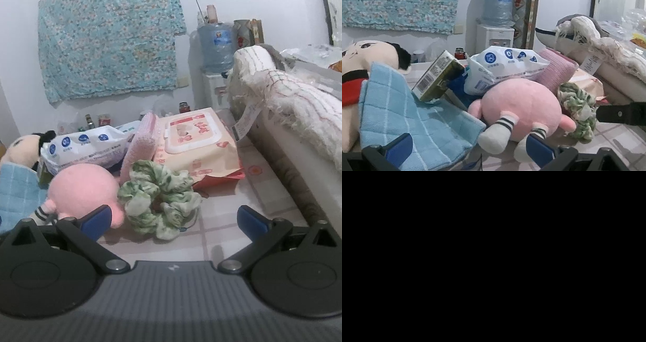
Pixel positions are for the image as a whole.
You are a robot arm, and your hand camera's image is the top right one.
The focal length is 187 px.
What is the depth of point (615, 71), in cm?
30.9
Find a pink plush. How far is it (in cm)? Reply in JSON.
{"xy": [521, 110], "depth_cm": 19.0}
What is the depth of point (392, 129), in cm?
18.4
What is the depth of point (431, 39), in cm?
168.7
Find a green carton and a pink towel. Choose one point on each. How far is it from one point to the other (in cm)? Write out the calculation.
Green carton: at (440, 76), depth ≈ 24.5 cm
Pink towel: at (555, 70), depth ≈ 26.1 cm
Offset across the image ≈ 16.9 cm
Depth offset = 26.1 − 24.5 = 1.6 cm
Straight-line distance = √(offset across the image² + depth offset²) = √(16.9² + 1.6²) = 17.0 cm
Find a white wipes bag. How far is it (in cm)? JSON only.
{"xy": [500, 69], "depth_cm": 22.2}
